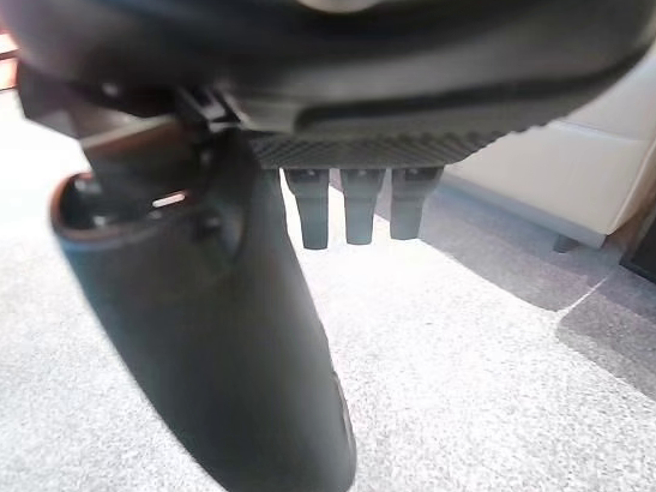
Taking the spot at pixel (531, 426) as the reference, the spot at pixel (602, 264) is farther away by 22.0 cm.
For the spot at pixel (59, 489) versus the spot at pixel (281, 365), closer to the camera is the spot at pixel (281, 365).
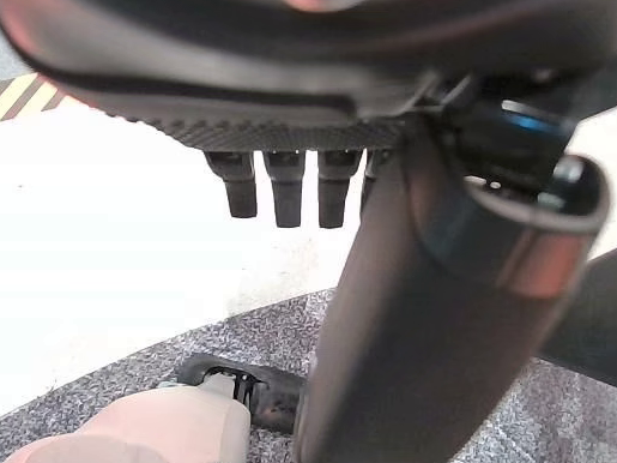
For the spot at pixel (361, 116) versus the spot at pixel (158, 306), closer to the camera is the spot at pixel (361, 116).
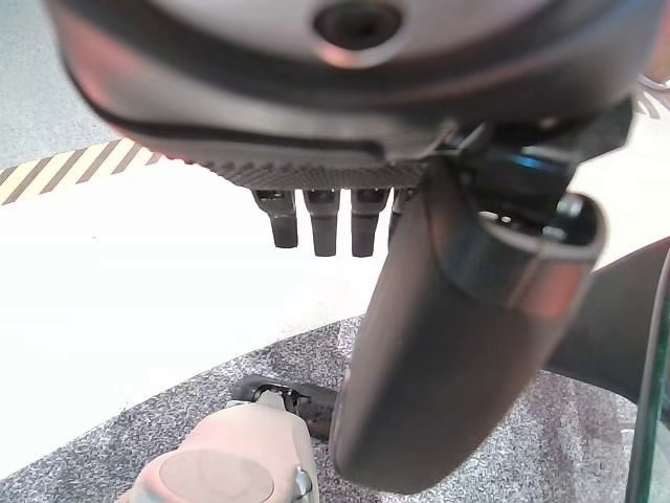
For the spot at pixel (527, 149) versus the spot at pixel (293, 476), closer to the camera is the spot at pixel (527, 149).
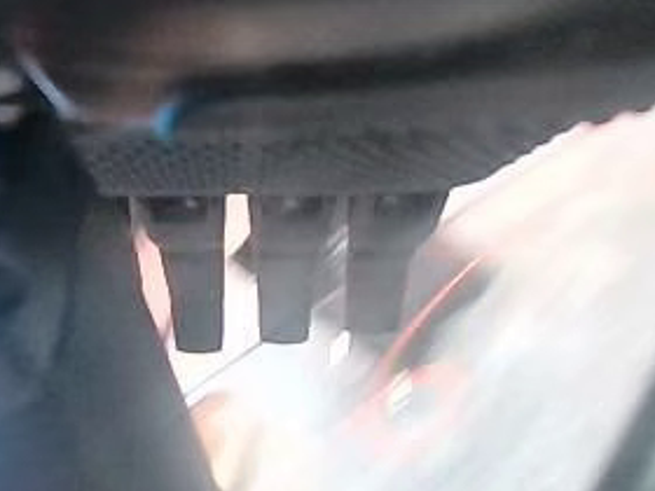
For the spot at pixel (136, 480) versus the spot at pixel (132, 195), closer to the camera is the spot at pixel (136, 480).
